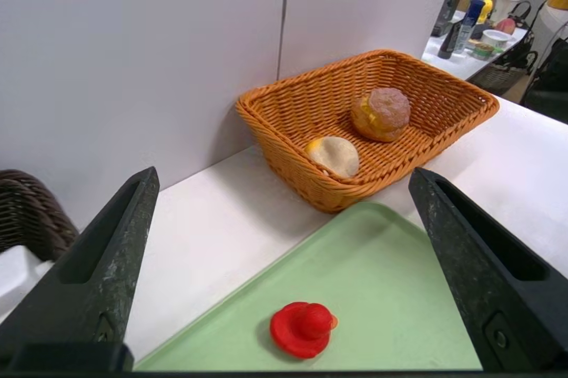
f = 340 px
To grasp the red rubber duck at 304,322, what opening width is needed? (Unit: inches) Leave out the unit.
2
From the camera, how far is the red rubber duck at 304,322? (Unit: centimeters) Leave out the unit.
27
